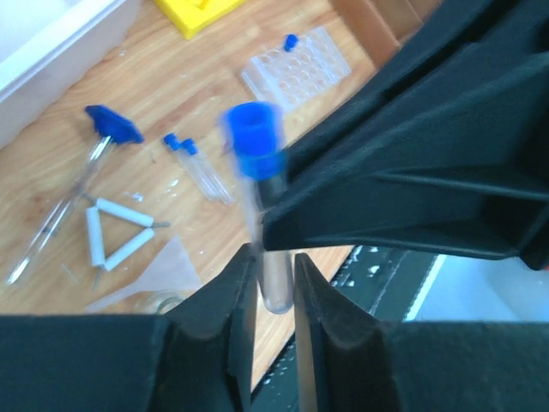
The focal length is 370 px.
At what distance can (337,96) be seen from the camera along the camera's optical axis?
534mm

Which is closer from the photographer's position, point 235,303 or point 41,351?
point 41,351

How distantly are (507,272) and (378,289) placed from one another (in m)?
0.296

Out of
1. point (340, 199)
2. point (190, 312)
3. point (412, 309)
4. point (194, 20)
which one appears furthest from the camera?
point (412, 309)

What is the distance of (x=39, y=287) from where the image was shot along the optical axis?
31.7 cm

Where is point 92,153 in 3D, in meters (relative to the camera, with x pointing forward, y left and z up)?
(0.360, 0.177, 0.051)

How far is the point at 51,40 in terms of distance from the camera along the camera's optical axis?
0.227 metres

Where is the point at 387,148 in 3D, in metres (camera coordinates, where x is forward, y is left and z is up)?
(0.092, -0.028, 0.014)

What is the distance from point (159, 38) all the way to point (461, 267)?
1.759ft

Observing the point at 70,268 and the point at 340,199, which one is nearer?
the point at 340,199

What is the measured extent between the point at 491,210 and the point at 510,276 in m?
0.624

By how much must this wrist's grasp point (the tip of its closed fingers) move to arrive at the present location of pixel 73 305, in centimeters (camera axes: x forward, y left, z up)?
(17.6, 17.8, -6.7)

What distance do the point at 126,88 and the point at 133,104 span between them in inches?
0.71

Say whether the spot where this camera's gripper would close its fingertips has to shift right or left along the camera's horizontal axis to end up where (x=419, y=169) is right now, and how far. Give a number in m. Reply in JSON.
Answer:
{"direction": "right", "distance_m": 0.039}

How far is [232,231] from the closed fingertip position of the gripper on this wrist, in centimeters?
26.7

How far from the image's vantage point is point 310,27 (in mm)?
541

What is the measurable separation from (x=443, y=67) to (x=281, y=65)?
0.435 m

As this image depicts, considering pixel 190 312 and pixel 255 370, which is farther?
pixel 255 370

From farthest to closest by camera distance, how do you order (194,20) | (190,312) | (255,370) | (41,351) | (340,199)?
(194,20) → (255,370) → (340,199) → (190,312) → (41,351)

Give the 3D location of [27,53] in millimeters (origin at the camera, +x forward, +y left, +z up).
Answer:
(219, 146, 90)

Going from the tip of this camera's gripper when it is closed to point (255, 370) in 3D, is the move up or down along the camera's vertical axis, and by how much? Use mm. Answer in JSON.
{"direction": "down", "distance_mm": 154}

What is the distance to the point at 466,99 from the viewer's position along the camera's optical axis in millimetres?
83

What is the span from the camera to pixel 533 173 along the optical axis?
102 millimetres

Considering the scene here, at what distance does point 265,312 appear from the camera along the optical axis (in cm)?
40.9

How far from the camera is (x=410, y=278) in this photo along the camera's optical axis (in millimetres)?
517

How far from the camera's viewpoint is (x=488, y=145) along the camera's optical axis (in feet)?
0.330

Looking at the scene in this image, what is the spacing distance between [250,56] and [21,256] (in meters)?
0.340
